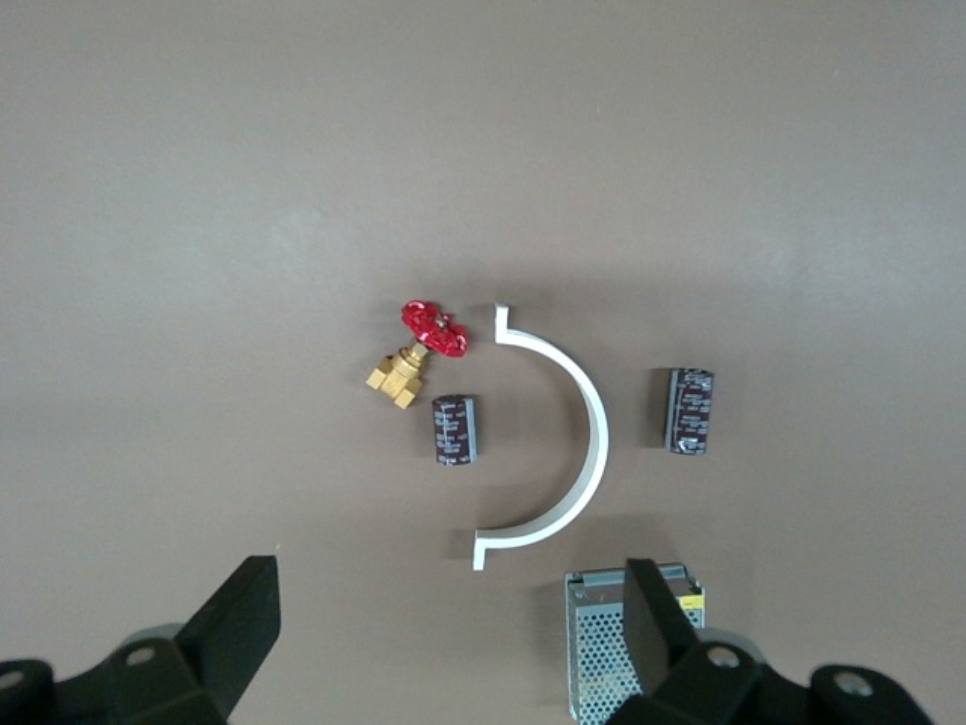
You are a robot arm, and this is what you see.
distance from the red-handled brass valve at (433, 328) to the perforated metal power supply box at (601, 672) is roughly 29.2 centimeters
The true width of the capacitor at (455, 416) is 2.8 centimeters.
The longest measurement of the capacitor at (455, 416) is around 5.0 centimeters.
